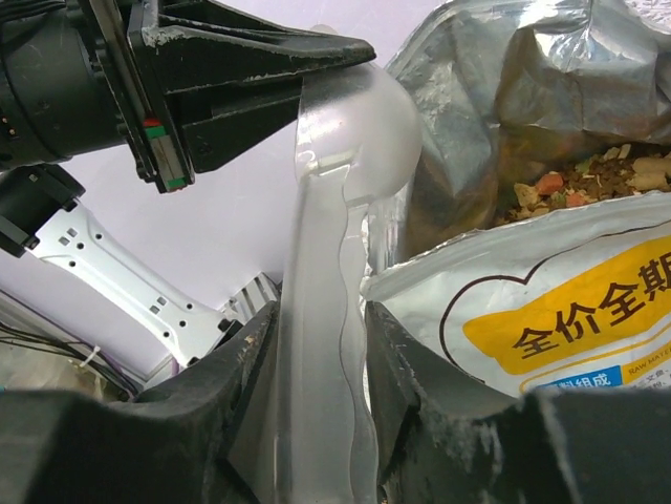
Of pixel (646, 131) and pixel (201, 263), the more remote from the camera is pixel (201, 263).
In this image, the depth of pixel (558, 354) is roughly 7.2 inches.
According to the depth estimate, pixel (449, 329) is 7.1 inches from the camera.
